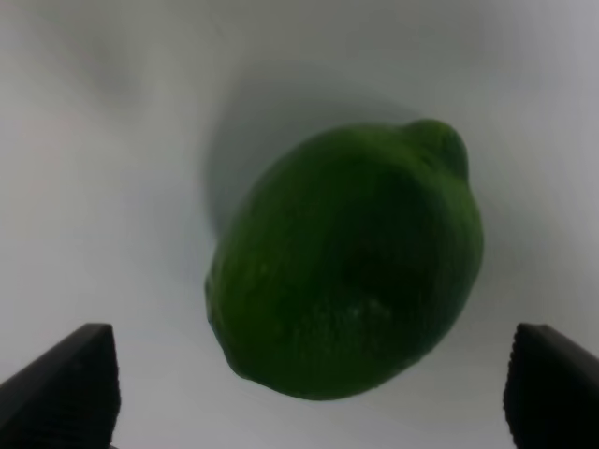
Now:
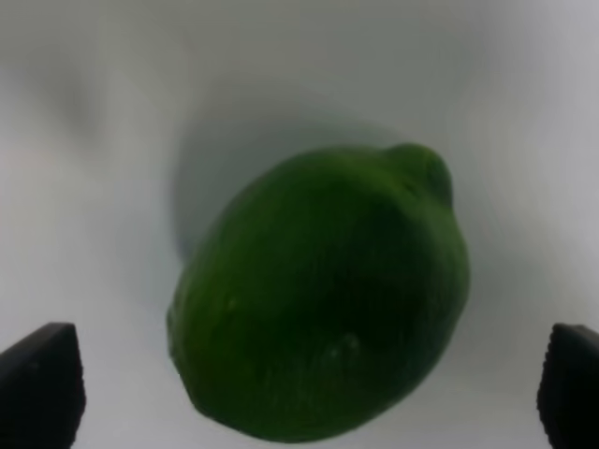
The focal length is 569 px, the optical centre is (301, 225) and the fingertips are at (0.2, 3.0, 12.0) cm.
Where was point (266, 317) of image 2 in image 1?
[293, 279]
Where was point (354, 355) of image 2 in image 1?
[374, 315]
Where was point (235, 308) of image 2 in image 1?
[266, 272]
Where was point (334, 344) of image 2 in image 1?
[356, 305]
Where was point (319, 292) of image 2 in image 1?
[340, 256]
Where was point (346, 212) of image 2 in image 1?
[364, 182]
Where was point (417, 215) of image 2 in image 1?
[433, 185]
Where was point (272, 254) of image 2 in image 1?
[298, 221]
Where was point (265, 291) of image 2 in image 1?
[292, 255]
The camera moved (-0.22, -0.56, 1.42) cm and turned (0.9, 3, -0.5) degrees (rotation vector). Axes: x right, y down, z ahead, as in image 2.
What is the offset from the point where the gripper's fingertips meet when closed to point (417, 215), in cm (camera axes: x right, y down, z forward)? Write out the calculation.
In image 1: (433, 185)
Lens distortion: small
With the camera's turn undone = (433, 185) rotated by (-0.9, -3, 0.5) degrees = (402, 195)
Parallax in y = 195 − 215 = -20 px
Pixels from centre = 195 − 225 = -30 px
Depth = (focal length × move down − pixels from centre × move ahead) / parallax = (569 × (-0.56) − (-30) × 1.42) / (-20) = (-318.64 − (-42.6)) / (-20) = -276.04 / (-20) = 13.8 cm
Right of the camera = (x − centre x) × depth / focal length = (417 − 301) × 13.8 / 569 = 2.8 cm
Down from the camera = (y − centre y) × depth / focal length = (215 − 225) × 13.8 / 569 = -0.2 cm
Offset = (right, down, depth) − fingertips = (2.8, -0.2, 13.8) − (0.2, 3.0, 12.0) = (2.6, -3.2, 1.8) cm
Between the fingers? no
